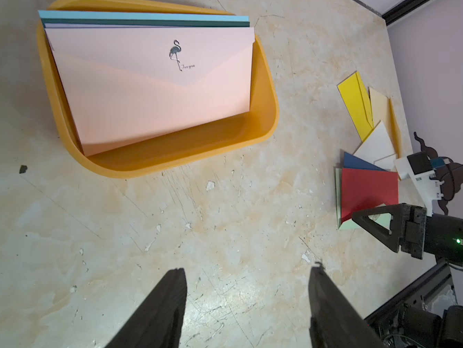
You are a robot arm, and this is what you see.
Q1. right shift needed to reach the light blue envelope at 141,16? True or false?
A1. False

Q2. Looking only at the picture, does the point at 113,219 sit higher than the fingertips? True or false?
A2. True

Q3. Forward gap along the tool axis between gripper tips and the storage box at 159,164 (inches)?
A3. 5.1in

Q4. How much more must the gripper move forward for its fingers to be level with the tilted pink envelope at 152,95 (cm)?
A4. 18.8cm

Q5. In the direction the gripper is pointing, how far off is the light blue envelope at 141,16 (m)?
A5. 0.195m

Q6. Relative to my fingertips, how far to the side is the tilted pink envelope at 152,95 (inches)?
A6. Left by 3.8in

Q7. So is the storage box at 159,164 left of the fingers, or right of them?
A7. Left

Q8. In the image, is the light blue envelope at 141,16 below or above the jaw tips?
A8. Above

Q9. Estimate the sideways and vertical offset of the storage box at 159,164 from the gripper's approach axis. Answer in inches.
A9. Left by 3.1in / down by 0.9in

